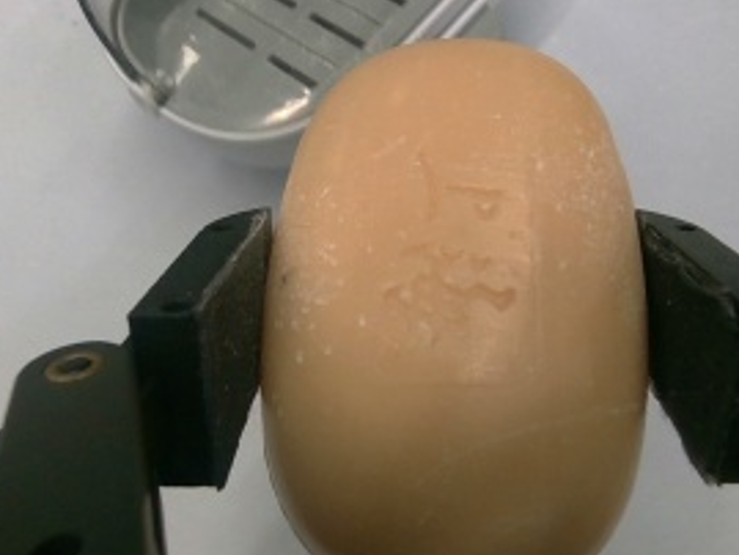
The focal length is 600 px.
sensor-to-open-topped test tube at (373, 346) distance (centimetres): not in frame
dist the spot at pixel (366, 482) to the spot at pixel (31, 83) (centimetres): 19
